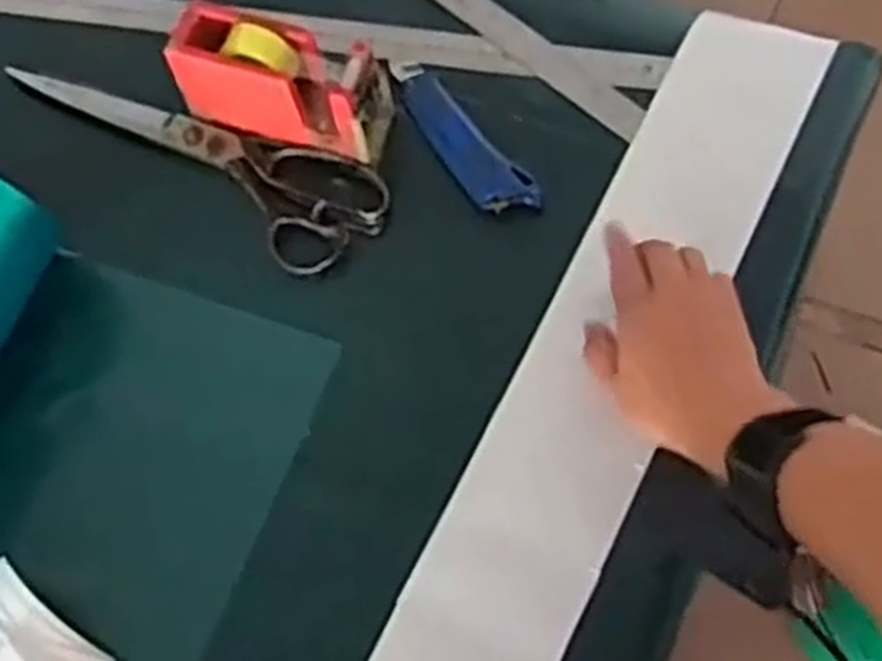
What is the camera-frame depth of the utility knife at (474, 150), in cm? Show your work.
Edges: (391, 64), (534, 211)
Actual size across the line of sight ≈ 14.0 cm
Size in pixels = √((534 − 391)² + (211 − 64)²) = 205 px
Focal length ≈ 1050 px
Depth = focal length × actual size ÷ size in pixels = 1050 × 14.0 ÷ 205 = 71.7 cm
